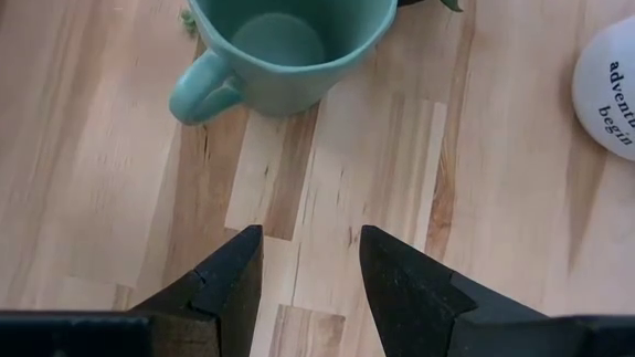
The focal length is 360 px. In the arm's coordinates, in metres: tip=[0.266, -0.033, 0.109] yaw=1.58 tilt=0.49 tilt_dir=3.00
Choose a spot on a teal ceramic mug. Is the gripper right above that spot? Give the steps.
Teal ceramic mug: pixel (289, 29)
Going straight down, the gripper lands at: (286, 236)
Offset right in the image ≈ 0.002 m
Offset up in the image ≈ 0.136 m
Image right, in the arm's axes = (cos(yaw), sin(yaw)) = (cos(1.58), sin(1.58)) = (-0.009, 1.000)
Image up, in the arm's axes = (-sin(yaw), cos(yaw)) = (-1.000, -0.009)
Move = offset right × image right + offset up × image up = 0.002 × (-0.009, 1.000) + 0.136 × (-1.000, -0.009) = (-0.136, 0.001) m
Goal = tip + move = (0.266, -0.033) + (-0.136, 0.001) = (0.130, -0.032) m
Distance to move = √((-0.136)² + 0.001²) = 0.136 m
Lined up (within 0.02 m)? 0.136 ≥ 0.02, so no
